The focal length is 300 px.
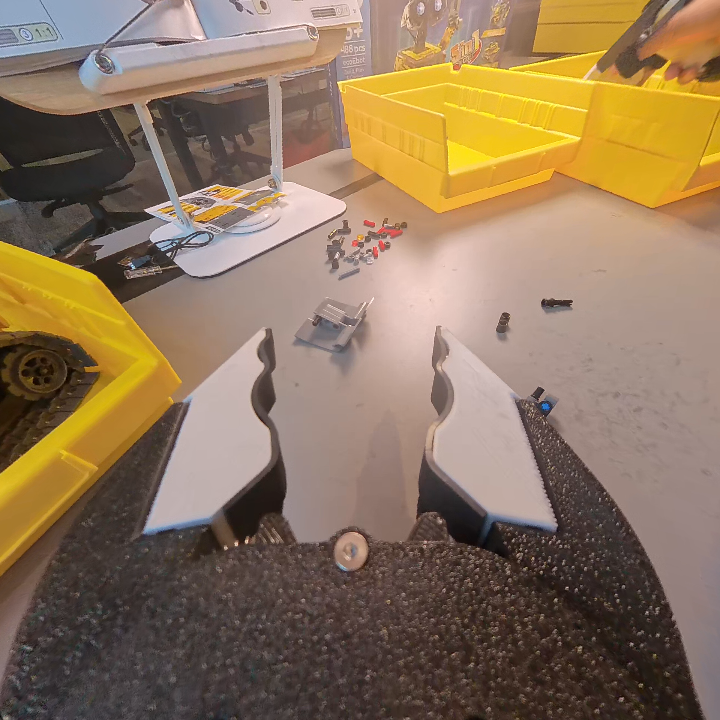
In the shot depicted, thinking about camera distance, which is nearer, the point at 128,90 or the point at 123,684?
the point at 123,684

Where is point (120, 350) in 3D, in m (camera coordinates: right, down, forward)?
(-0.150, -0.006, 0.189)

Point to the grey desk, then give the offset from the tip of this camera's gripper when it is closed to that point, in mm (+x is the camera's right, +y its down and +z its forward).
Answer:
(584, 389), offset (154, 35, 55)

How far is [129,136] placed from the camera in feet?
10.550

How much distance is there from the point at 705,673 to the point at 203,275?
0.426 metres

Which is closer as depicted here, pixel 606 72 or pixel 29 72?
pixel 29 72

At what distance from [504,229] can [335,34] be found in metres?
0.278

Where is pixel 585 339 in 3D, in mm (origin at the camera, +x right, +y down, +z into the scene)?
(177, -16, 237)

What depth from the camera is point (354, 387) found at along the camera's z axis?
222 mm

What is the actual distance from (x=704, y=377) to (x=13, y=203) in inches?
154.90

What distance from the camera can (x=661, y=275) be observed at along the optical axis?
0.279 m

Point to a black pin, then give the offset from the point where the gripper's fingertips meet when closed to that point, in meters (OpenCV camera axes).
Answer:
(556, 302), offset (0.169, -0.035, 0.107)

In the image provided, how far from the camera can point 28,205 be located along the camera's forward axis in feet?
7.795

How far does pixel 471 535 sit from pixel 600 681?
1.13 inches

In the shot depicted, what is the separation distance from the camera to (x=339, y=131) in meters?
0.567

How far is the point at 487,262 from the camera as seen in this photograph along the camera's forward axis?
0.311 meters

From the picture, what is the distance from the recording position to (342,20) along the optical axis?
12.54 inches

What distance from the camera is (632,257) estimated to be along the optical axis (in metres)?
0.299

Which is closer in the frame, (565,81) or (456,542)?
(456,542)
